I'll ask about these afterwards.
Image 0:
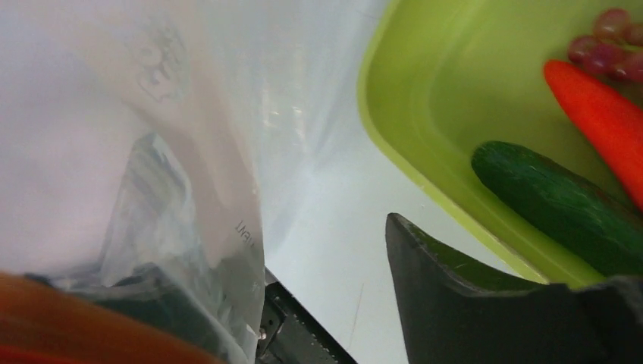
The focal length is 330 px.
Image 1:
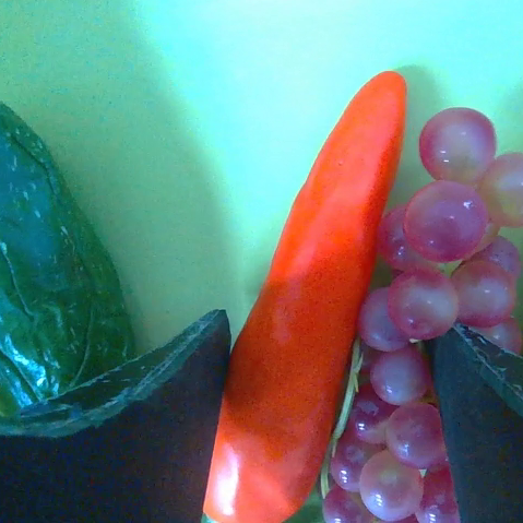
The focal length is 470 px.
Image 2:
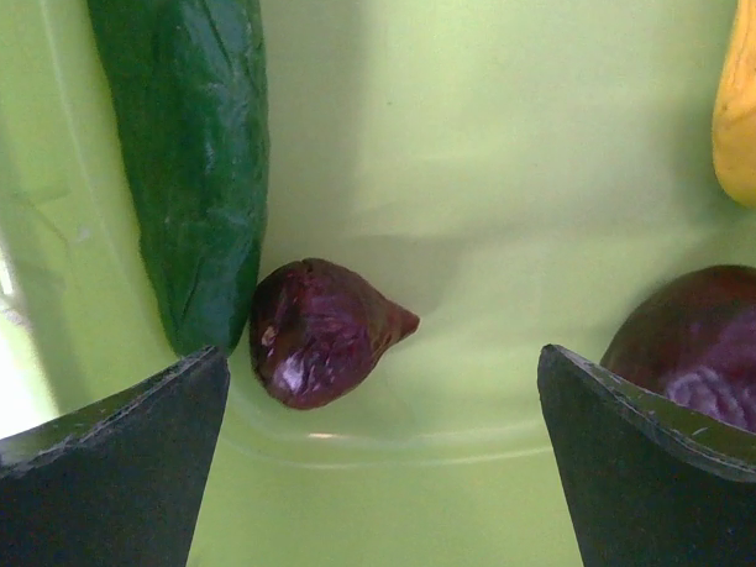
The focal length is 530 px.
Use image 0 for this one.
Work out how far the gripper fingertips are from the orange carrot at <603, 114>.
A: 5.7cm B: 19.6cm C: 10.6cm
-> B
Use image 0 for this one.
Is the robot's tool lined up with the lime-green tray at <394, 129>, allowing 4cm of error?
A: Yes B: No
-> B
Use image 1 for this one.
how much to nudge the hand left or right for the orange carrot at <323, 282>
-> Left 0.1cm.
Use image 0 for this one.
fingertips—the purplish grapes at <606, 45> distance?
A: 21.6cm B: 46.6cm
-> A
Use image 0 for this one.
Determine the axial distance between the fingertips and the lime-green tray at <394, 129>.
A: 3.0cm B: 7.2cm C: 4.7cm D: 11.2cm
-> D
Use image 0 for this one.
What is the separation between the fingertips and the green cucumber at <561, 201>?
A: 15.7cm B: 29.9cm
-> A
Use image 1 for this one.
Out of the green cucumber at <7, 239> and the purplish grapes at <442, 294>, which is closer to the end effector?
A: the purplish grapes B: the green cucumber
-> A
